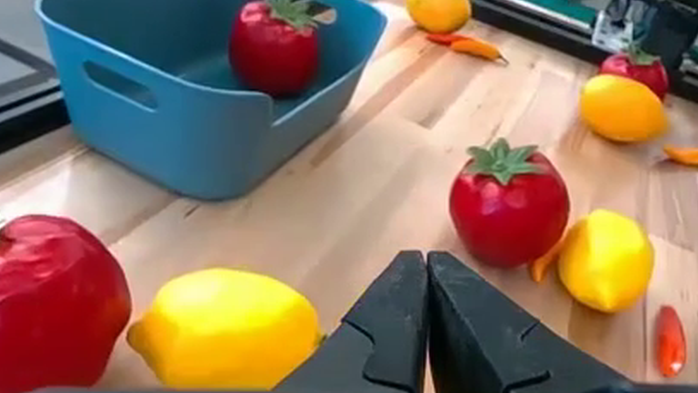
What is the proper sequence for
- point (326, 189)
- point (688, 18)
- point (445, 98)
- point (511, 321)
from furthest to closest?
point (688, 18), point (445, 98), point (326, 189), point (511, 321)

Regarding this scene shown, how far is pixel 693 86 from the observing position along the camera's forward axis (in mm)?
638

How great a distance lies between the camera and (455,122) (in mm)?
468

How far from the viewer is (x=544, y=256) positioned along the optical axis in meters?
0.326

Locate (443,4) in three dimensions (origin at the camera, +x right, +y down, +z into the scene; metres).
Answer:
(0.106, -0.215, 0.611)

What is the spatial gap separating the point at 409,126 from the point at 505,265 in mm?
167

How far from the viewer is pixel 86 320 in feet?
0.624

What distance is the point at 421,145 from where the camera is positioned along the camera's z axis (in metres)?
0.425

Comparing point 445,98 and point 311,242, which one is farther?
point 445,98

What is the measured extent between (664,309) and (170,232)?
28.4 centimetres

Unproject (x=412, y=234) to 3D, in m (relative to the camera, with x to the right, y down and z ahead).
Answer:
(0.039, 0.023, 0.336)

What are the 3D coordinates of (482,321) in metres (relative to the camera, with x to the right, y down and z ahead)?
(0.018, 0.017, 0.073)

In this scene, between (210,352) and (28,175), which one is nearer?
(210,352)

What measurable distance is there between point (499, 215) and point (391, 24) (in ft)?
1.296

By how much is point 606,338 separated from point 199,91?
24.8 cm

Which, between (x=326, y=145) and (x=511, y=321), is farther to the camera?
(x=326, y=145)

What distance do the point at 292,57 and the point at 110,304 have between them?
247mm

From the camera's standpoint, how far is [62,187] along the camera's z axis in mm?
306

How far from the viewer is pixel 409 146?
0.419 m

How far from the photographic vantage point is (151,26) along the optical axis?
0.384 m

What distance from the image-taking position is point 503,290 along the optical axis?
0.313 m

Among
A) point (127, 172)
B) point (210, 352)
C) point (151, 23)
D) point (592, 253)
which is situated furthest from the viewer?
point (151, 23)

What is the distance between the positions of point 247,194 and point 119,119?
3.20 inches
